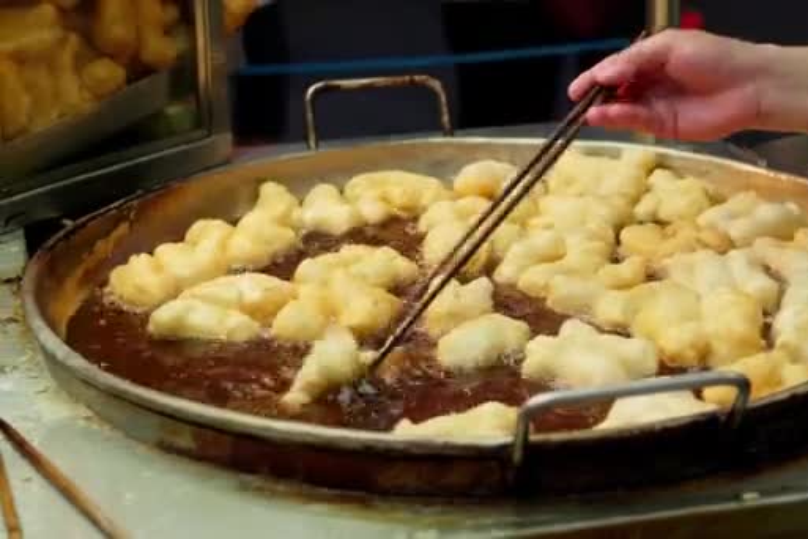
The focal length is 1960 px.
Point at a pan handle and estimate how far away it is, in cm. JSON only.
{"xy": [626, 393], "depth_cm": 132.6}
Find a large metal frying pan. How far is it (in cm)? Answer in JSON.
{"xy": [470, 459], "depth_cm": 136.8}
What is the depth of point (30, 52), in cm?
188.6
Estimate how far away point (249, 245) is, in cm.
183.4
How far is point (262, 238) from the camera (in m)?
1.848
